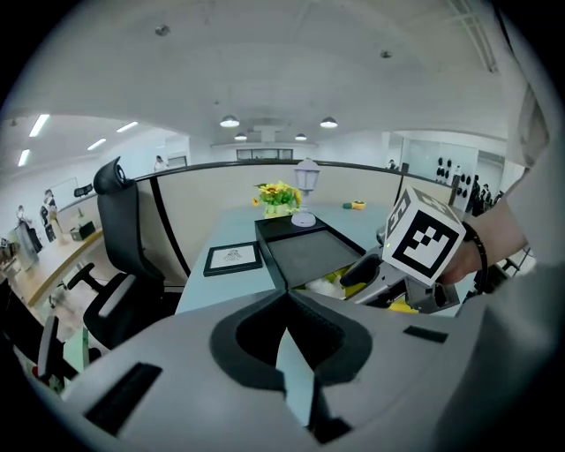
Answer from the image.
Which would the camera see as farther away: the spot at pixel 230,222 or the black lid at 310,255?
spot at pixel 230,222
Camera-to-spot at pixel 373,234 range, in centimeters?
50.7
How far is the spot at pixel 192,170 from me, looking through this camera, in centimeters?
60.4
